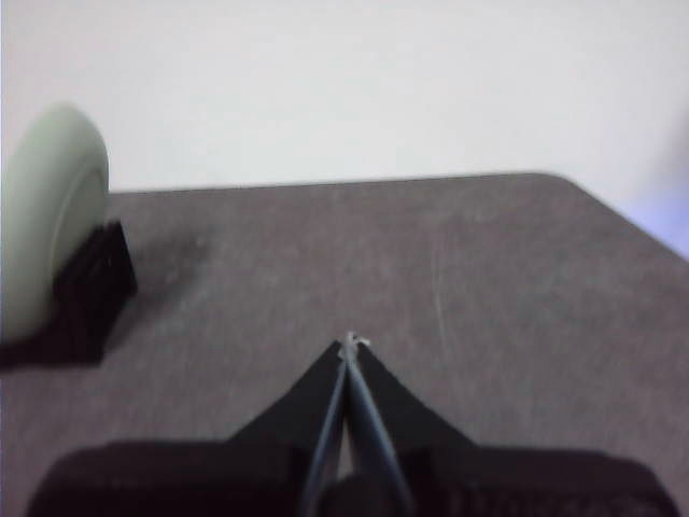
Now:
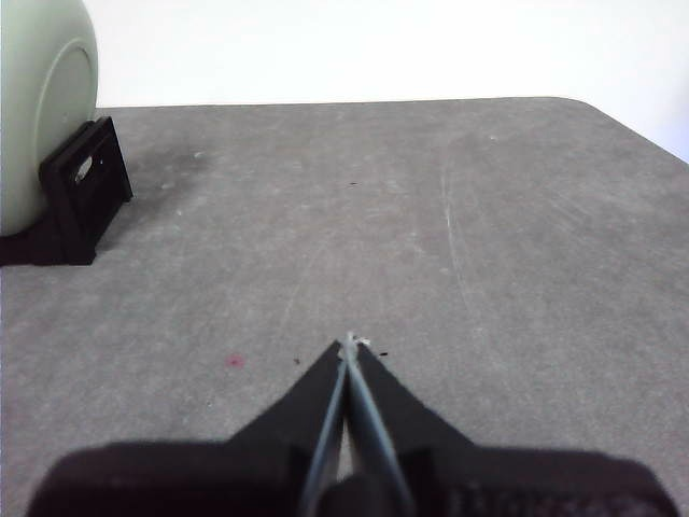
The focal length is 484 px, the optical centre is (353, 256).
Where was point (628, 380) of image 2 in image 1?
hidden
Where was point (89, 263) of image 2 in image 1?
[97, 364]
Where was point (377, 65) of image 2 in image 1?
[368, 148]
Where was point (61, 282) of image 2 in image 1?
[71, 386]
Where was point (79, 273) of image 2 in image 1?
[87, 375]
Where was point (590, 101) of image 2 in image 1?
[571, 176]
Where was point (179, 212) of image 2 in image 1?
[182, 306]
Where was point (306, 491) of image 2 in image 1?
on the gripper
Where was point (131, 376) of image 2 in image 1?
hidden
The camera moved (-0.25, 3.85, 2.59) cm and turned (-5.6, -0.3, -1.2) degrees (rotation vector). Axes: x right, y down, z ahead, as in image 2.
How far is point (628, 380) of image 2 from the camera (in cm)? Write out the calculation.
In image 1: hidden, so can't triangulate
Estimated depth: about 27.9 cm
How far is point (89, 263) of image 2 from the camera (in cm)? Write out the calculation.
In image 1: (97, 364)
Lens distortion: small
Without the rotation = (97, 364) rotated by (5.6, 0.3, 1.2) degrees = (103, 310)
Disparity in y = 310 - 263 = 47 px
Pixels from centre = 310 - 256 = 54 px
Depth = (focal length * move down - pixels from centre * move ahead) / disparity = (484 * 3.85 - 54 * 2.59) / 47 = (1863.4 - 139.86) / 47 = 1723.54 / 47 = 36.7 cm
